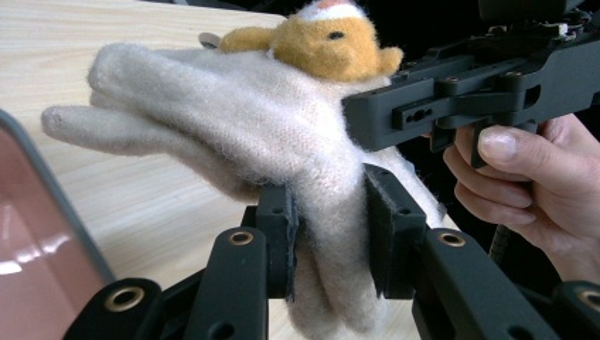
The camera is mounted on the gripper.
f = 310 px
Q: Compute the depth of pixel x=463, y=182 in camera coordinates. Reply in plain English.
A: Maybe 20 cm.
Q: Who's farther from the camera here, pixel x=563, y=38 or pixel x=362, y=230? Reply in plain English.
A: That's pixel x=563, y=38.
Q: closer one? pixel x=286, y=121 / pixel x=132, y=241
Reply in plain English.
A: Pixel x=286, y=121, it seems.
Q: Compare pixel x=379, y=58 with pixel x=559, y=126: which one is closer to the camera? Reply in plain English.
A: Pixel x=379, y=58, it seems.
